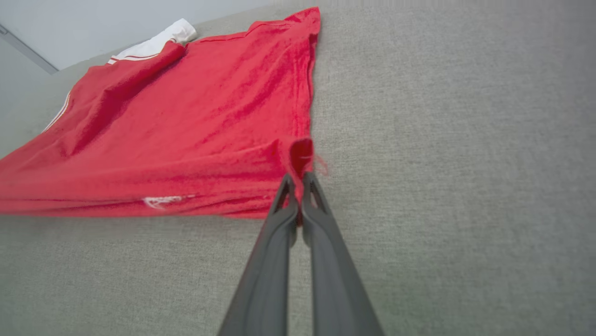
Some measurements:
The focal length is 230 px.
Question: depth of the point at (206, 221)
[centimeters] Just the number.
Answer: 18.1

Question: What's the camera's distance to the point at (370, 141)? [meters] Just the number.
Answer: 0.176

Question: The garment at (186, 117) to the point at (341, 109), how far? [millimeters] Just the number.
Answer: 160

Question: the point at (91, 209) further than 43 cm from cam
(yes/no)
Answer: No

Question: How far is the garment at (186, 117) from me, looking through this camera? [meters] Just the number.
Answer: 0.239

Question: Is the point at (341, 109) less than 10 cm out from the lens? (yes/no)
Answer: No

